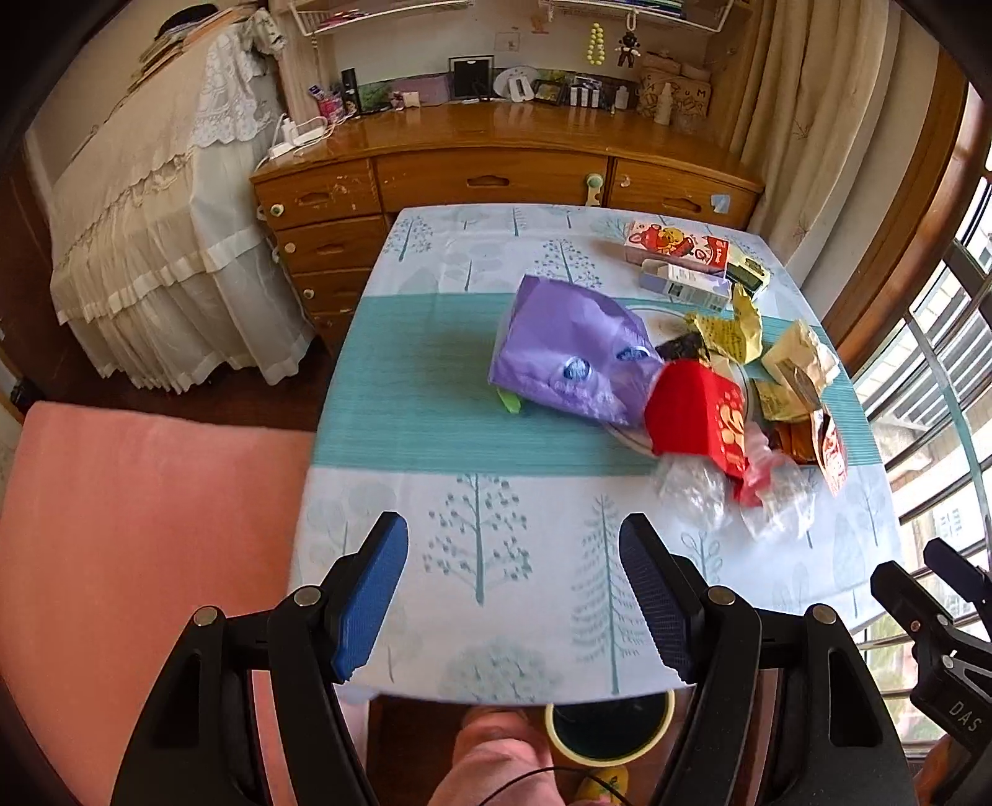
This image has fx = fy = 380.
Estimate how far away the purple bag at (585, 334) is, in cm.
29.6
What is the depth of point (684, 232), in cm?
40.9
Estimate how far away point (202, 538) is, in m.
0.381
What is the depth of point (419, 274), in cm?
44.8
